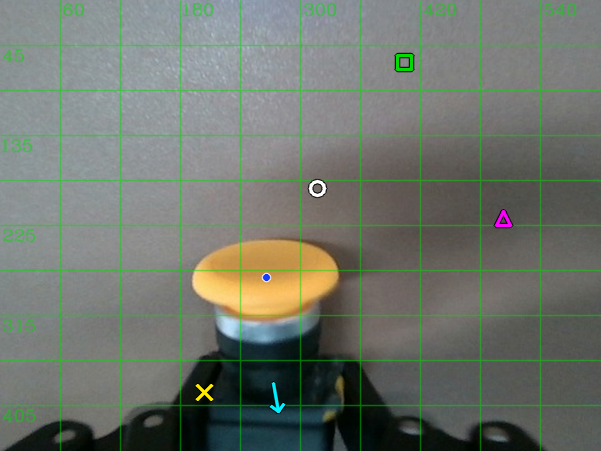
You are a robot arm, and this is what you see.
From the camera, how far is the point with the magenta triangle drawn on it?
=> 13.3 cm
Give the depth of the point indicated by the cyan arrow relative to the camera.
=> 12.2 cm
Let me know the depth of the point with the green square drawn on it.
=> 12.7 cm
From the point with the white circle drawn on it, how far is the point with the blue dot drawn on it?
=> 3.3 cm
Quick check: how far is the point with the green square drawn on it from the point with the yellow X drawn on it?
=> 10.9 cm
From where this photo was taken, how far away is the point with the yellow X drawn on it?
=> 13.6 cm
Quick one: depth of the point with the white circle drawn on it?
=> 13.9 cm
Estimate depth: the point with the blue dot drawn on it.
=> 12.1 cm
